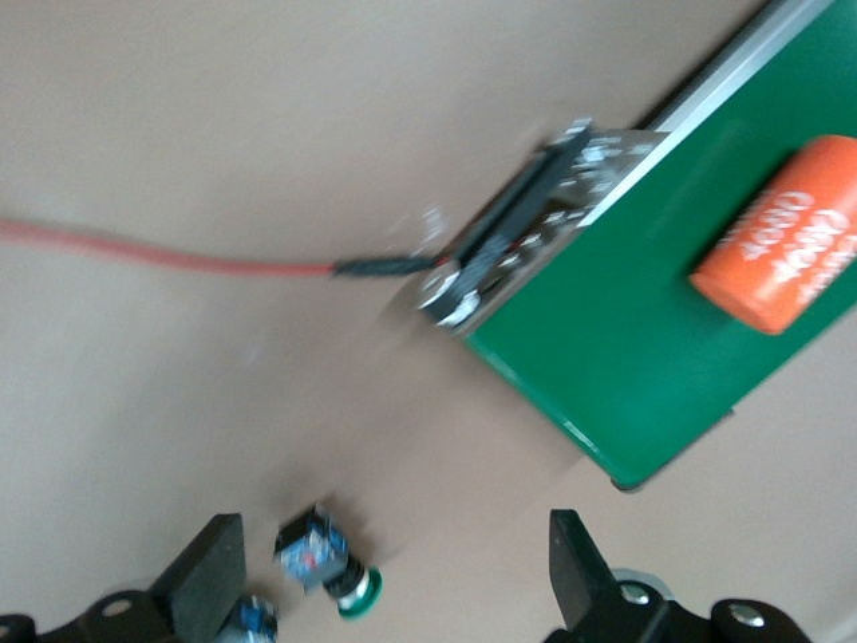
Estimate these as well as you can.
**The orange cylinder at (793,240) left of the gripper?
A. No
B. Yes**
A

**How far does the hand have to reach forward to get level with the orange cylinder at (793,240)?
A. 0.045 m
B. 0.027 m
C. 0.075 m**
C

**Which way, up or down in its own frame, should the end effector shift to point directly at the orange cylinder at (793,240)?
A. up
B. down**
A

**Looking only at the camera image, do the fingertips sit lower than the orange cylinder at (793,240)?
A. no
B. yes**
B

